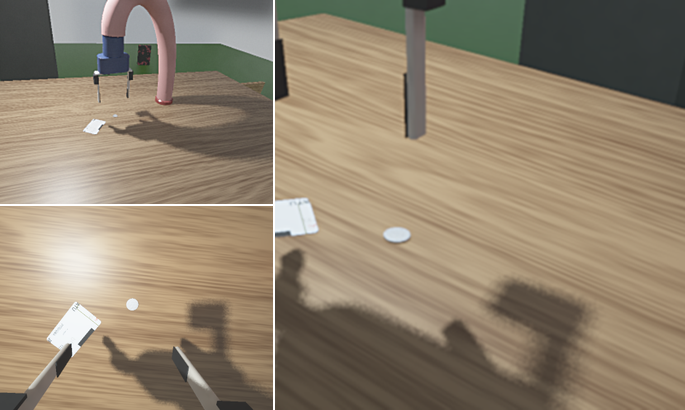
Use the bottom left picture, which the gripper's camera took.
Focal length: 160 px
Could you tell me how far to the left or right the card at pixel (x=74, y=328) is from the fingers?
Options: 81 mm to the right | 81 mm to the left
81 mm to the left

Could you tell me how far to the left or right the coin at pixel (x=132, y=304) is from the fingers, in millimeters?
15 mm to the right.

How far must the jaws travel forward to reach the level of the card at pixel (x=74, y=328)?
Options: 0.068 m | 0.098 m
0.098 m

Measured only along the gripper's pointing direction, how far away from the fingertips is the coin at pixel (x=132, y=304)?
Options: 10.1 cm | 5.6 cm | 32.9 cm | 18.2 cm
10.1 cm

